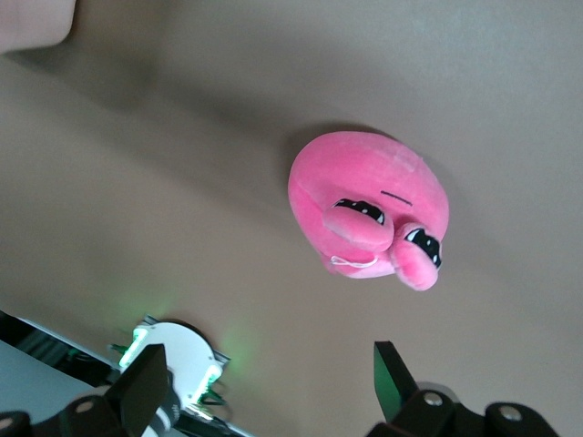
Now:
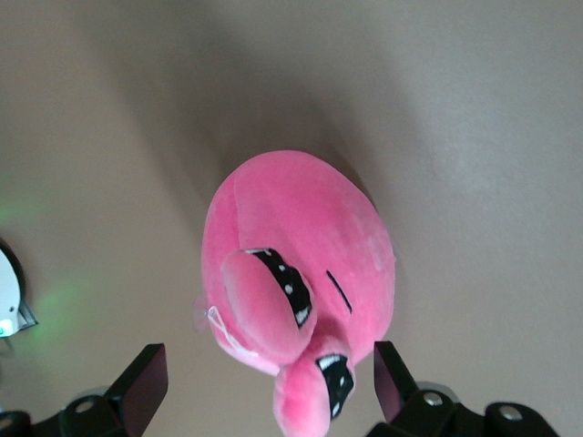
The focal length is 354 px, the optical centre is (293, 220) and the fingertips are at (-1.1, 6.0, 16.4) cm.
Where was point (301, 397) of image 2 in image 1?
[409, 260]
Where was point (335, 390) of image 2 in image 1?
[427, 247]
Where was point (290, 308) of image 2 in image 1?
[371, 218]
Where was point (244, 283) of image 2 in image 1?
[340, 220]
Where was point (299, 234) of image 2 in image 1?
[351, 182]
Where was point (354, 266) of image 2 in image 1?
[395, 178]
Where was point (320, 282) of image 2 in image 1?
[381, 200]
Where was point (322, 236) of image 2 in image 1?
[365, 174]
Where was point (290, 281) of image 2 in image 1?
[363, 207]
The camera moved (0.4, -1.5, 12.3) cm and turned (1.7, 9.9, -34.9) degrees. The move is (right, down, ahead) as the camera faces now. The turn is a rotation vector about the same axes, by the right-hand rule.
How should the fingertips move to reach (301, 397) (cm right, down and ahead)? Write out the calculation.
Match in image 1: (409, 260)
Lens distortion: small
With the camera's turn undone = (409, 260) rotated by (-1.7, -9.9, 34.9) degrees = (303, 309)
Disparity in y = 309 − 397 = -88 px
Pixels from centre = 309 − 220 = 89 px
Depth = (focal length × move down − pixels from centre × move ahead) ÷ disparity = (354 × (-1.5) − 89 × 12.3) ÷ (-88) = (-531 − 1094.7) ÷ (-88) = -1625.7 ÷ (-88) = 18.5 cm
Right of the camera = (x − centre x) × depth ÷ focal length = (301 − 293) × 18.5 ÷ 354 = 0.4 cm
Down from the camera = (y − centre y) × depth ÷ focal length = (397 − 220) × 18.5 ÷ 354 = 9.2 cm
From the fingertips = (right, down, depth) − fingertips = (0.4, 9.2, 18.5) − (-1.1, 6.0, 16.4) = (1.5, 3.2, 2.1) cm
Is that point where the fingertips would close? no
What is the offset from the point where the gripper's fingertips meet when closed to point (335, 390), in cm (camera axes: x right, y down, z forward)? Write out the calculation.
Match in image 1: (427, 247)
Lens distortion: small
With the camera's turn undone = (427, 247) rotated by (-1.7, -9.9, 34.9) degrees = (324, 307)
Disparity in y = 307 − 390 = -83 px
Pixels from centre = 307 − 220 = 87 px
Depth = (focal length × move down − pixels from centre × move ahead) ÷ disparity = (354 × (-1.5) − 87 × 12.3) ÷ (-83) = (-531 − 1070.1) ÷ (-83) = -1601.1 ÷ (-83) = 19.3 cm
Right of the camera = (x − centre x) × depth ÷ focal length = (335 − 293) × 19.3 ÷ 354 = 2.3 cm
Down from the camera = (y − centre y) × depth ÷ focal length = (390 − 220) × 19.3 ÷ 354 = 9.3 cm
From the fingertips = (right, down, depth) − fingertips = (2.3, 9.3, 19.3) − (-1.1, 6.0, 16.4) = (3.4, 3.3, 2.9) cm
Is that point where the fingertips would close? no
